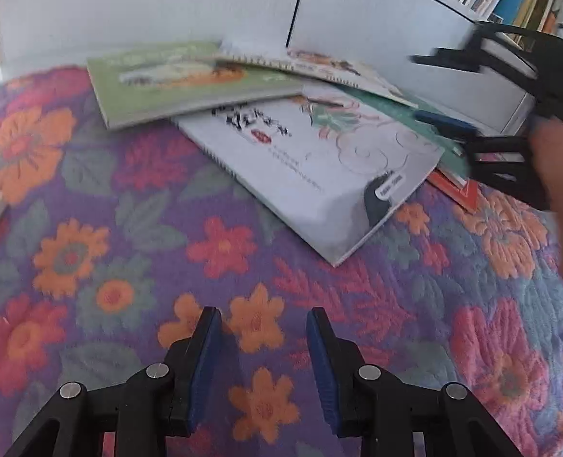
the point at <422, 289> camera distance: 15.7 centimeters
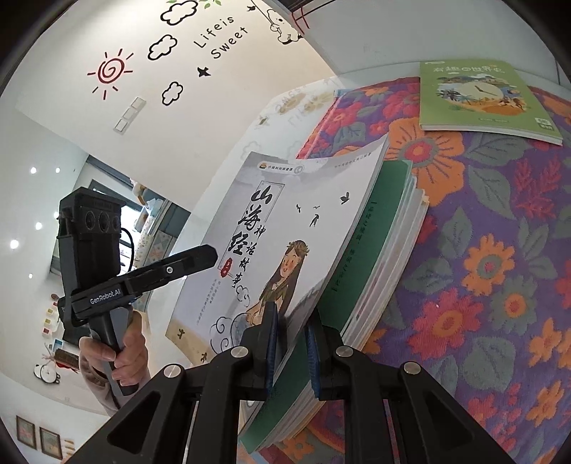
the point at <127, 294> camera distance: 11.5 centimeters
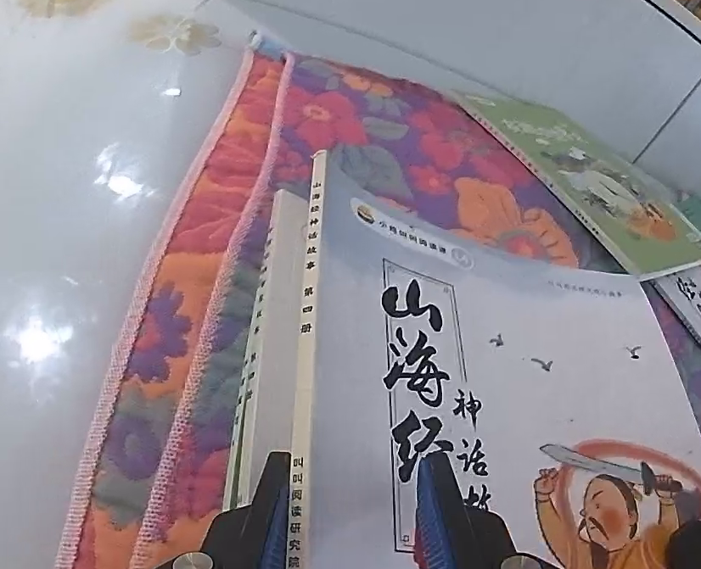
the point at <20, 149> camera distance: 21.6 centimeters
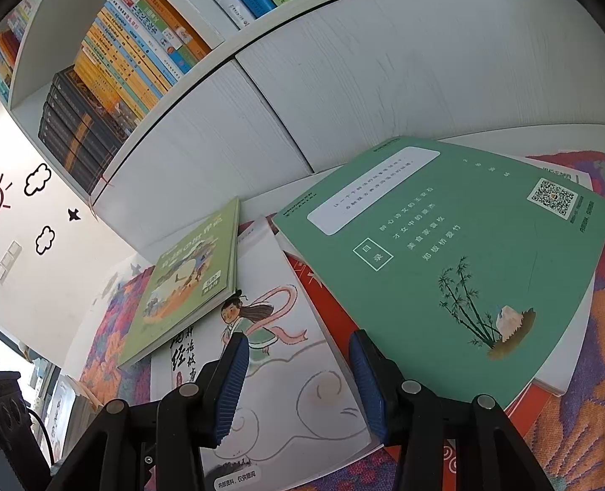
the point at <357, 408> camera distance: 9.5 centimeters
